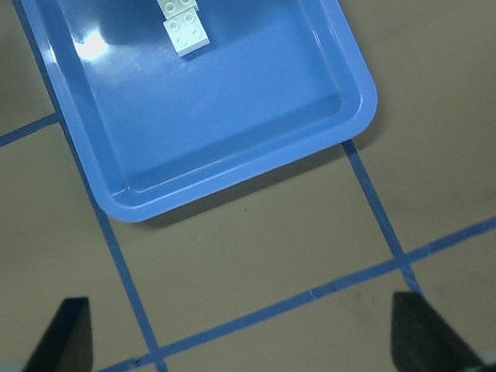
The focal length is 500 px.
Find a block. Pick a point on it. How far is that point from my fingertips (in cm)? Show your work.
Where the fingertips would meet: at (238, 306), depth ~ 16.0 cm
Block: at (186, 32), depth ~ 45.8 cm
Forward = object depth - fingertip depth = 45.8 - 16.0 = 29.8 cm
Right of the fingertips ~ -2.6 cm
Down from the fingertips ~ -14.6 cm
Total distance = sqrt(forward**2 + right**2 + down**2) = sqrt(29.8**2 + (-2.6)**2 + (-14.6)**2) = 33.3 cm
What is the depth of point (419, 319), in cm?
12.7
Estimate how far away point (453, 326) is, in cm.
43.0
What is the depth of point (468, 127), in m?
0.44
